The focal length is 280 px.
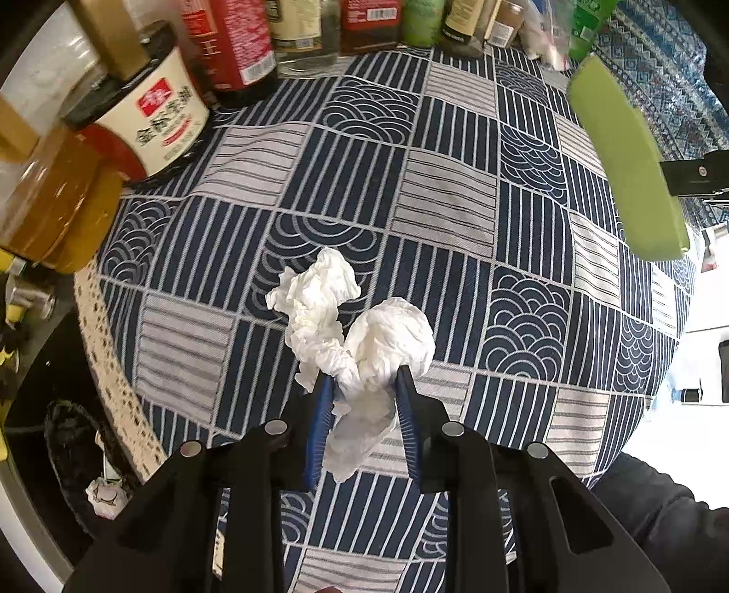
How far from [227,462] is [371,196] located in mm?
169

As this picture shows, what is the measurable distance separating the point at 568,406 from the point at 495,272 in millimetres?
119

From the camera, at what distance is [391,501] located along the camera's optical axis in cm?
14.6

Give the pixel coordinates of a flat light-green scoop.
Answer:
(628, 158)

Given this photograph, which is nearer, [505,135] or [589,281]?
[589,281]

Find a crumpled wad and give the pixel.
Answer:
(106, 497)

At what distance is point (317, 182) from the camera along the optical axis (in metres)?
0.18

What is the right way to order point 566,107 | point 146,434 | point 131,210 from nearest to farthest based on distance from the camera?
point 146,434, point 131,210, point 566,107

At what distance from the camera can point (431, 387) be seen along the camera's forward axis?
16.1 cm

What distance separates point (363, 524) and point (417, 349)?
0.13m

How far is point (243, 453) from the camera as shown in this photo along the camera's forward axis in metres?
0.06

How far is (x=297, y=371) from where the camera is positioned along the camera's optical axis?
6.24 inches

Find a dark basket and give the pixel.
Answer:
(76, 448)

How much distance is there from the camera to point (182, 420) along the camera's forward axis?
14.6 cm

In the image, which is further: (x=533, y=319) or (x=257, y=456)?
(x=533, y=319)

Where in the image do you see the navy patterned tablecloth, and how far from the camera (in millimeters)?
(457, 204), 184 millimeters

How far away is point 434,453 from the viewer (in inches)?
2.68

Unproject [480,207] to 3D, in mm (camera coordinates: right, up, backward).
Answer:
(83, 64, -185)

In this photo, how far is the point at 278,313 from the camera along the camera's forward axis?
0.538 feet

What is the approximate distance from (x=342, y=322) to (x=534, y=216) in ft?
0.55

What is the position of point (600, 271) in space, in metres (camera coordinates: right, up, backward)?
(0.206, 0.024, -0.184)
